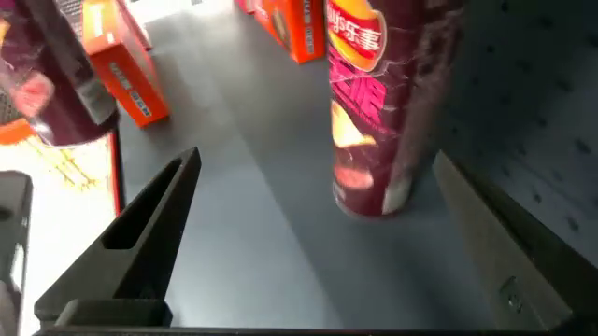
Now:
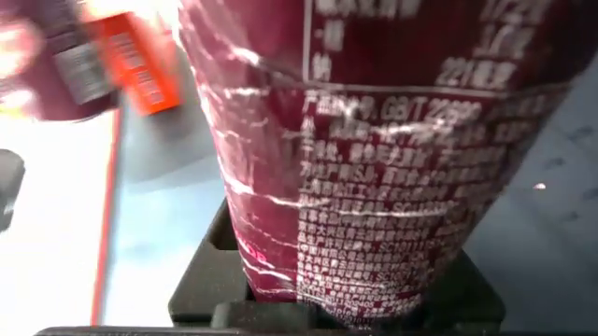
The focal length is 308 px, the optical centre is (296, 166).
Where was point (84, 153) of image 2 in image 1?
[91, 167]
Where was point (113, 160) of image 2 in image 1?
[118, 169]
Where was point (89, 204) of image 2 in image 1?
[104, 208]
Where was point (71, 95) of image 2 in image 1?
[85, 121]
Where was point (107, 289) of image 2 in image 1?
hidden
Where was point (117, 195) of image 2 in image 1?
[127, 198]
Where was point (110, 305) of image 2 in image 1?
hidden
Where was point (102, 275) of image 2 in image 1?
hidden
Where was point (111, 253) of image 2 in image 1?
hidden
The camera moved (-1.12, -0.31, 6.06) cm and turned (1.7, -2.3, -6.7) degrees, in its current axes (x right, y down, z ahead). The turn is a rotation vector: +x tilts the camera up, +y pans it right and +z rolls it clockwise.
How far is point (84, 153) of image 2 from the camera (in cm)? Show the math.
Same point in image 1: (91, 167)
Lens distortion: small
Without the rotation = (91, 167) rotated by (-1.7, 2.3, 6.7) degrees = (109, 153)
Disparity in x = 109 - 84 = 25 px
Pixels from centre = 109 - 296 = -187 px
Depth = (focal length · move right - pixels from centre · move ahead) / disparity = (308 · (-1.12) - (-187) · 6.06) / 25 = (-344.96 - (-1133.22)) / 25 = 788.26 / 25 = 31.5 cm
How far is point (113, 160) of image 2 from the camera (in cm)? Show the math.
Same point in image 1: (118, 169)
Lens distortion: small
Without the rotation = (118, 169) rotated by (-1.7, 2.3, 6.7) degrees = (134, 158)
Disparity in x = 134 - 113 = 21 px
Pixels from centre = 134 - 296 = -162 px
Depth = (focal length · move right - pixels from centre · move ahead) / disparity = (308 · (-1.12) - (-162) · 6.06) / 21 = (-344.96 - (-981.72)) / 21 = 636.76 / 21 = 30.3 cm
